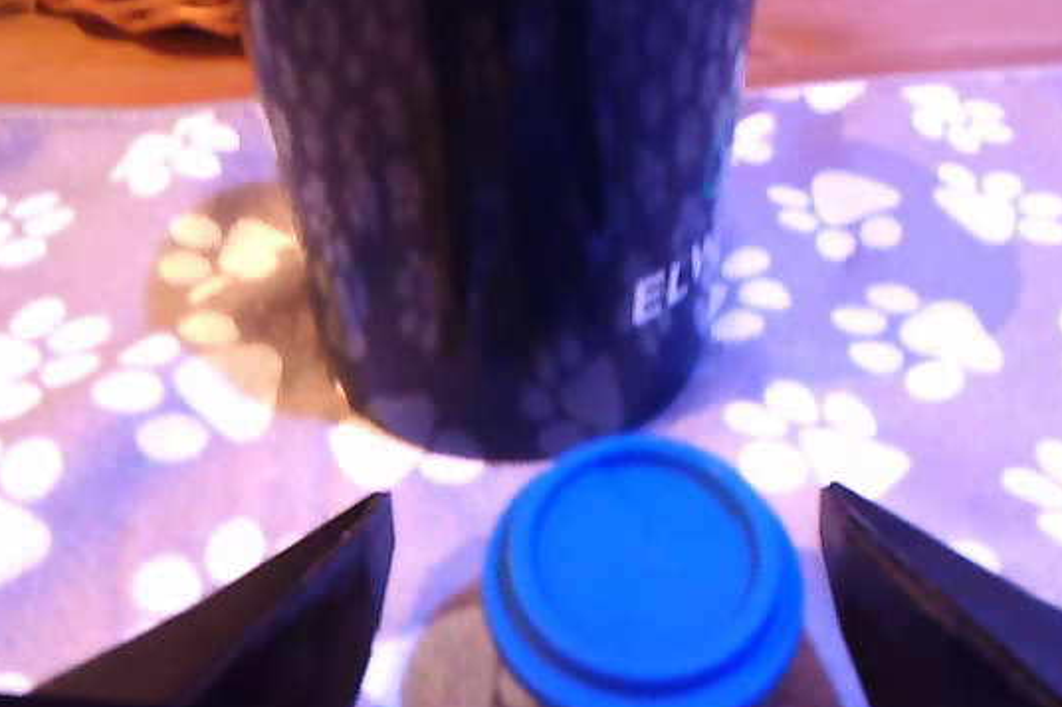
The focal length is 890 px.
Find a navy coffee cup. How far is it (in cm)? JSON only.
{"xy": [496, 22], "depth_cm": 10.8}
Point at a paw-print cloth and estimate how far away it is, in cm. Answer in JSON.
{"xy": [954, 327], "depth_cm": 18.8}
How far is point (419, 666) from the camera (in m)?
0.13
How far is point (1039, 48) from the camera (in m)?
0.29
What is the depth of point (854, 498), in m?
0.12
